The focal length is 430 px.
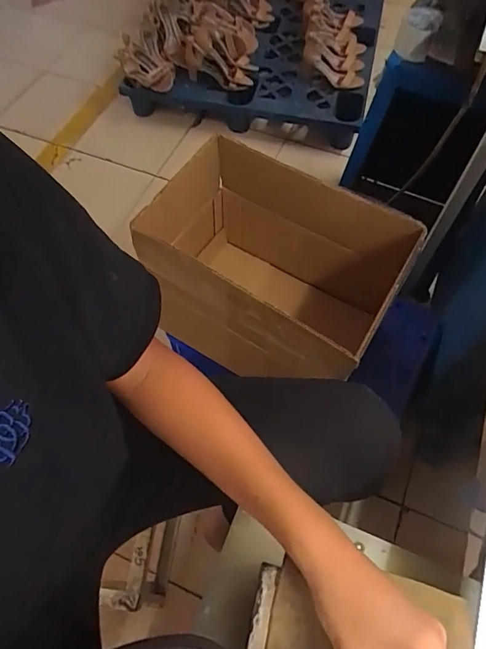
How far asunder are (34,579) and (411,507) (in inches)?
41.20

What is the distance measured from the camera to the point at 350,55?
7.176 feet

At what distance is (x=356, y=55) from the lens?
2167 mm

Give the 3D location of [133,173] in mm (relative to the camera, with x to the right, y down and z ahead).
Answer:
(-488, -675, 1930)

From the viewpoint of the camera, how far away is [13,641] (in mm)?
378

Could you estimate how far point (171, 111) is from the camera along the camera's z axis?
2.061 metres

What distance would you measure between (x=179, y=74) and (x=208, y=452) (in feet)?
7.316

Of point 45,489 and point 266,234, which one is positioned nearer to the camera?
point 45,489

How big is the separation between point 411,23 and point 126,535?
1.141 metres

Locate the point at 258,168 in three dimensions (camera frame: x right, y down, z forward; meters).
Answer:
(0.033, -0.332, 0.919)

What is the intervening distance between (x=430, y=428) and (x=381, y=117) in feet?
2.765

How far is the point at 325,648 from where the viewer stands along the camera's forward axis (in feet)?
1.068

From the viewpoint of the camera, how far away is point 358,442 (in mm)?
497

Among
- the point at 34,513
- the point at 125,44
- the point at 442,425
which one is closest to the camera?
the point at 34,513

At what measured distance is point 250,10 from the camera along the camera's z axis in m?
2.407

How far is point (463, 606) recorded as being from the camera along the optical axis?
1.129ft

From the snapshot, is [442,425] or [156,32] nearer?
[442,425]

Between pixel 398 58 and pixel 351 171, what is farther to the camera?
pixel 351 171

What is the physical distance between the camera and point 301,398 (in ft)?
1.675

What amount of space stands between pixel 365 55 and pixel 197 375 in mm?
2302

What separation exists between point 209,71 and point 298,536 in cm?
217.6

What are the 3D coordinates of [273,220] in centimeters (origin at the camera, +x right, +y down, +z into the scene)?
(7.2, -24.5, 102.2)

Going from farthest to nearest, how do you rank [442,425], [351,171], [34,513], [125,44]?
[125,44] > [351,171] > [442,425] > [34,513]
